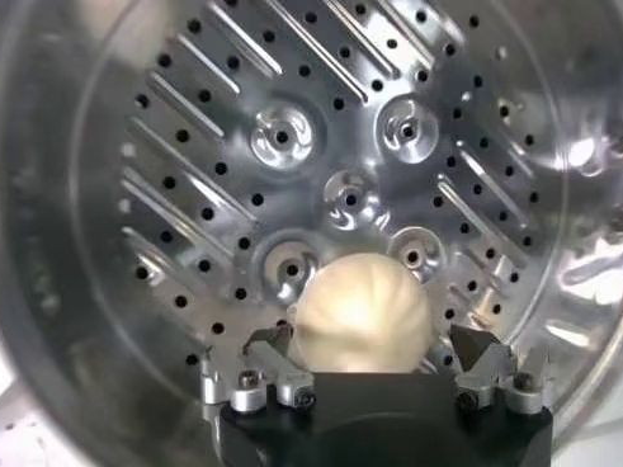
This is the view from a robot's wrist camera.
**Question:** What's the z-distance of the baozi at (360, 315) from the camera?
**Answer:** 22.7 cm

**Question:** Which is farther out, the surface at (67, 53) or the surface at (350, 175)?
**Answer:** The surface at (350, 175)

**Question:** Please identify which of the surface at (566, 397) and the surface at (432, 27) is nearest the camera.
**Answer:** The surface at (566, 397)

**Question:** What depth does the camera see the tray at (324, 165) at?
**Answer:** 23.0 cm

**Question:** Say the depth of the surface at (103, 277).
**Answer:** 21.2 cm

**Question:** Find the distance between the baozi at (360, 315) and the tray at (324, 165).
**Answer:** 8.5 cm

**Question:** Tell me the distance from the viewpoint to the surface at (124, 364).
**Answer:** 20.7 cm

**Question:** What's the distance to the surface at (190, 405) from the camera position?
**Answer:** 22.1 cm

